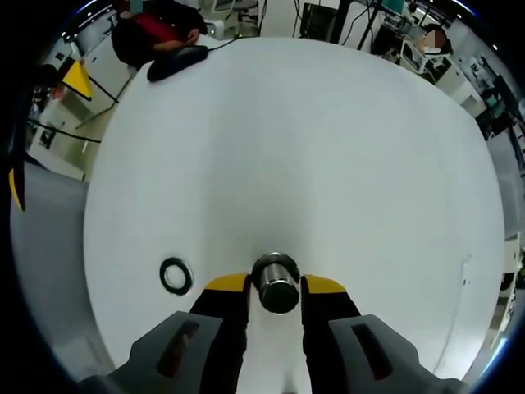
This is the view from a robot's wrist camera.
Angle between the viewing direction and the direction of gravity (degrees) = 15 deg
